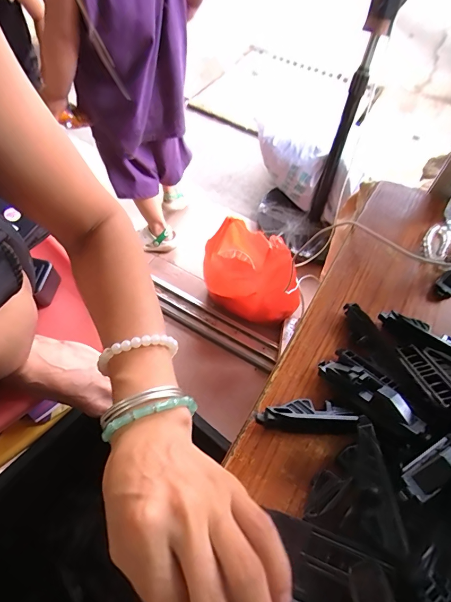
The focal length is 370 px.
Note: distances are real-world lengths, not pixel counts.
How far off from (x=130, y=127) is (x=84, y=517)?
76.1 cm

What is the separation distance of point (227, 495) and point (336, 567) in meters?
0.07

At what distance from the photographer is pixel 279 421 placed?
245mm

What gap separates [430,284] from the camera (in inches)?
14.17

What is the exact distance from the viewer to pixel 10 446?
20.12 inches

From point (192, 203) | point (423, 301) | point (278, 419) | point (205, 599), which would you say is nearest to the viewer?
point (205, 599)

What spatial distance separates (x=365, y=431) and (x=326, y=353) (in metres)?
0.08

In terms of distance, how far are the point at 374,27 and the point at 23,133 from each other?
102.9 cm

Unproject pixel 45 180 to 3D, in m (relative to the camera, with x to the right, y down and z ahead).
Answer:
(-0.134, -0.090, 0.276)

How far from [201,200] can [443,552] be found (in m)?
1.26

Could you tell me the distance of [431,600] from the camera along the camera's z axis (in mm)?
158

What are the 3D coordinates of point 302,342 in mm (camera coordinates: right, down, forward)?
(63, 33, 301)

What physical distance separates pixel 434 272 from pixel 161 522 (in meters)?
0.32

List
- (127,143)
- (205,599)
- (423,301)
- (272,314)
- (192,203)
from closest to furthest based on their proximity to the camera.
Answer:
1. (205,599)
2. (423,301)
3. (127,143)
4. (272,314)
5. (192,203)

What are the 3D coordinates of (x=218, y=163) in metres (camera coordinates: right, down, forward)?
(-0.026, -0.542, 1.466)

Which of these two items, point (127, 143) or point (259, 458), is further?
point (127, 143)

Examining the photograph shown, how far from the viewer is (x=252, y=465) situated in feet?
0.80

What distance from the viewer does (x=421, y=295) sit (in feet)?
1.11

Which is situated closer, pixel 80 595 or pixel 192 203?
pixel 80 595

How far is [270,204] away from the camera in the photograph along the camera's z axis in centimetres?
124.1

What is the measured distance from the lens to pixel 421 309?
33.8 cm

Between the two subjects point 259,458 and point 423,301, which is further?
point 423,301

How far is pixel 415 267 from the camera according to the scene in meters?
0.36
